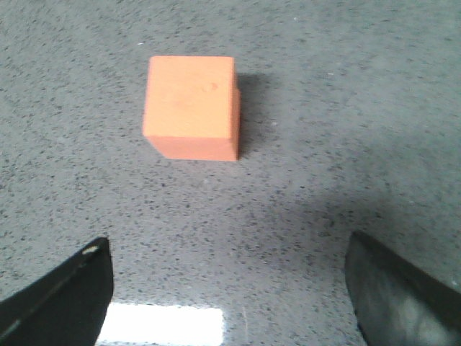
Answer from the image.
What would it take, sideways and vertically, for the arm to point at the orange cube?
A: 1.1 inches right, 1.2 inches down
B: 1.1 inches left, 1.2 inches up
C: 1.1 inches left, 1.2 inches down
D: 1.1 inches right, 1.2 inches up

B

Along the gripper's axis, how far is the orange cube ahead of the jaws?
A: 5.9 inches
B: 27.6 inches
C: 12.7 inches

A

